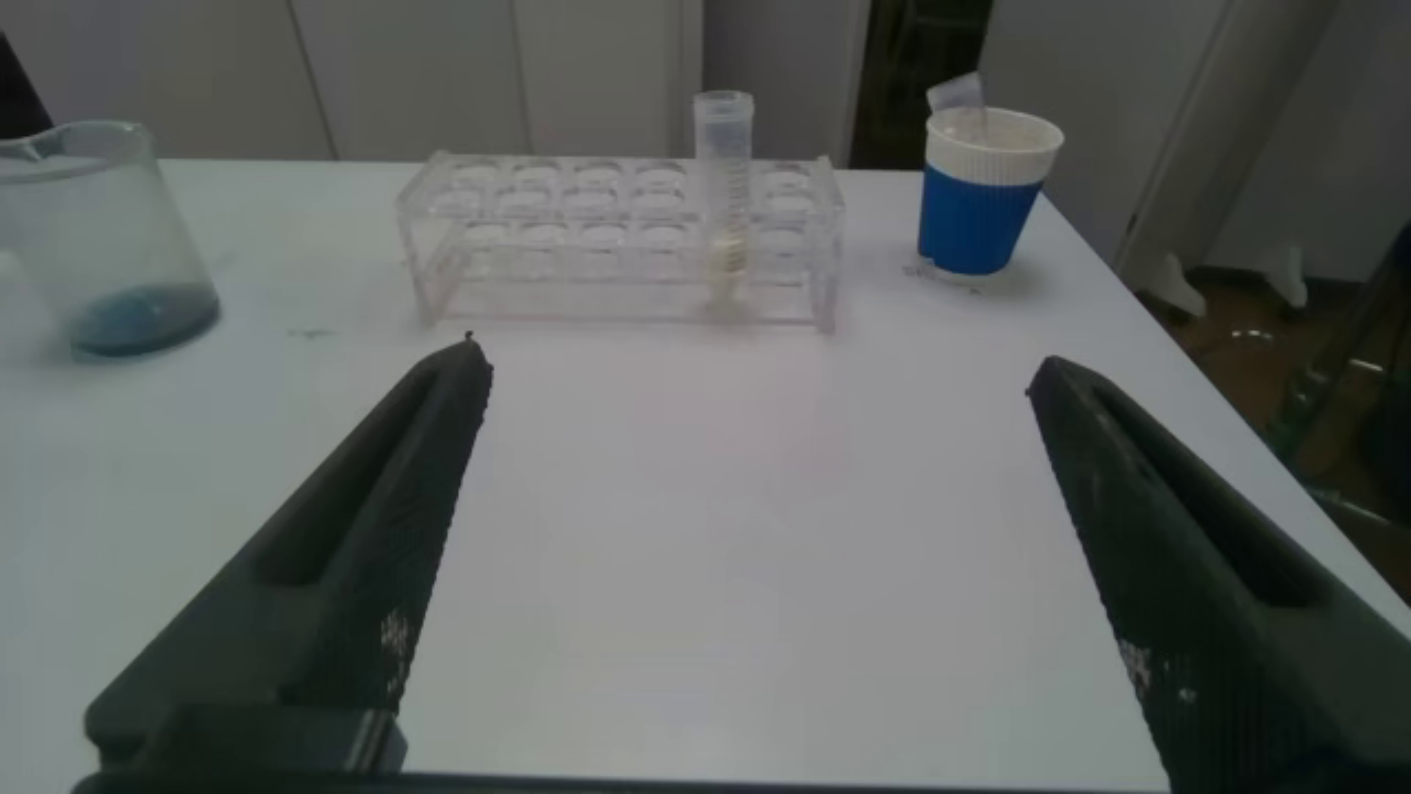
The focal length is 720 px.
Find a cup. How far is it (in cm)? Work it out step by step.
Position in the image: (993, 146)
Endpoints: (982, 279), (997, 110)
Size in pixels = sqrt((997 - 982)^2 + (279 - 110)^2) = 170 px
True size: about 10.2 cm
Distance = focal length * true size / size in pixels = 720 * 10.2 / 170 = 43.2 cm
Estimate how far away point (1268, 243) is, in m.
1.77
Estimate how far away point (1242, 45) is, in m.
1.33
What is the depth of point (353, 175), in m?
0.58
